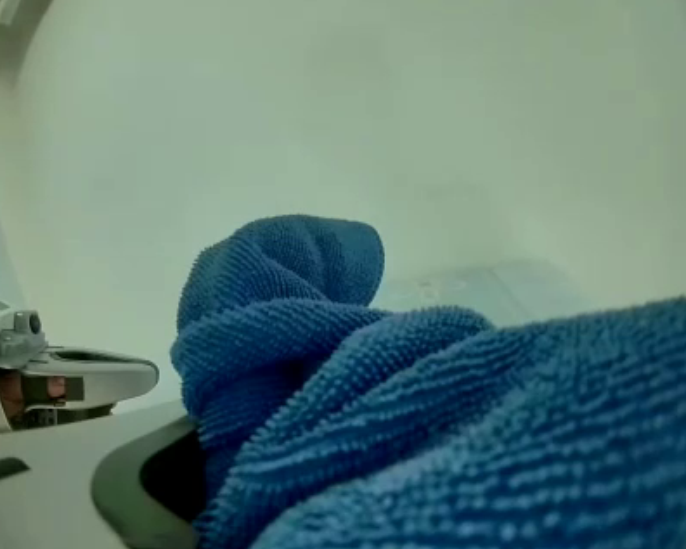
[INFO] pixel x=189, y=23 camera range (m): 0.45
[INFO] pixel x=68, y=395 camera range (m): 0.11
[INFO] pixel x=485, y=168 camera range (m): 0.49
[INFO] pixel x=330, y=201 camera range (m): 0.58
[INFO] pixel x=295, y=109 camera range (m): 0.52
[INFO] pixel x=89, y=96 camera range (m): 0.57
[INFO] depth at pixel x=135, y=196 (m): 0.68
